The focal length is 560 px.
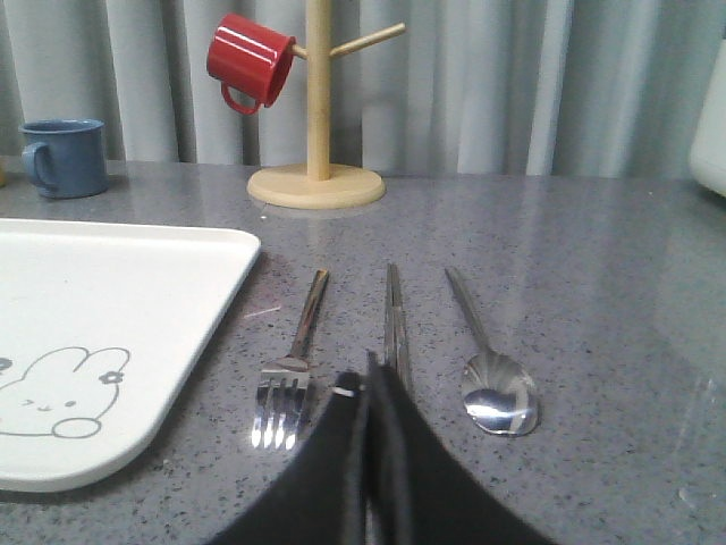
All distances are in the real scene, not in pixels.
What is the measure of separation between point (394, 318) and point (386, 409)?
0.25 m

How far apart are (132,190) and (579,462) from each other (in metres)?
0.51

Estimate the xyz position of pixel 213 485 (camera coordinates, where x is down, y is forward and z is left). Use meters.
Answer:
(0.089, 0.221, 0.057)

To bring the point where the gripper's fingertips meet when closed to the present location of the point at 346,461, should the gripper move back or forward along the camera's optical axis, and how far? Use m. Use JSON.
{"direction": "back", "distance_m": 0.038}

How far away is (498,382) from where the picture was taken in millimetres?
286

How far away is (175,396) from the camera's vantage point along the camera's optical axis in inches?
10.06

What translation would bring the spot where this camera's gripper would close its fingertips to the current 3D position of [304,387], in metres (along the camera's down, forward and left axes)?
(0.029, 0.148, 0.029)

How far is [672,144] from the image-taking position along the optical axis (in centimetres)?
69.5

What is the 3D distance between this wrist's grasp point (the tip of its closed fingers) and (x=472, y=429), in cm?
15.3

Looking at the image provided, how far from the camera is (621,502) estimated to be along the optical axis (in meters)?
0.22

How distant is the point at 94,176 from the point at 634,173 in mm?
634

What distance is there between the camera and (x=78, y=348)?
0.31m

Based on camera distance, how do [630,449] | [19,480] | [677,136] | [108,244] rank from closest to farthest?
[19,480] < [630,449] < [108,244] < [677,136]

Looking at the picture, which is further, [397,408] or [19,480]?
[19,480]

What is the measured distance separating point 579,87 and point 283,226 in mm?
417

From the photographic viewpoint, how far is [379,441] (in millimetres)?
86

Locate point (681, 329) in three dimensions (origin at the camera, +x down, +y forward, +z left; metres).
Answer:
(0.043, 0.345, -0.197)

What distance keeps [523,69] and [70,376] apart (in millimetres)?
589

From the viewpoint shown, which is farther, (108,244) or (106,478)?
(108,244)

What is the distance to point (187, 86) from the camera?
689mm

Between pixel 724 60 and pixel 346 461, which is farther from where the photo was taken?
pixel 724 60

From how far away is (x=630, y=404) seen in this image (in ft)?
0.90

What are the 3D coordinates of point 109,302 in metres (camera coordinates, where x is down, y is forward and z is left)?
(0.027, 0.354, 0.157)

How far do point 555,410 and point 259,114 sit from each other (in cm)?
53.5

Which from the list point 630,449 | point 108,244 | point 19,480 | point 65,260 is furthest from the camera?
point 108,244

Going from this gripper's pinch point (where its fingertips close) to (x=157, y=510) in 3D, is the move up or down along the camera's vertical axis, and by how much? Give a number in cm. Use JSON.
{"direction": "down", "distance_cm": 6.1}

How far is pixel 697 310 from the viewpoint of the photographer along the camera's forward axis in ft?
1.21
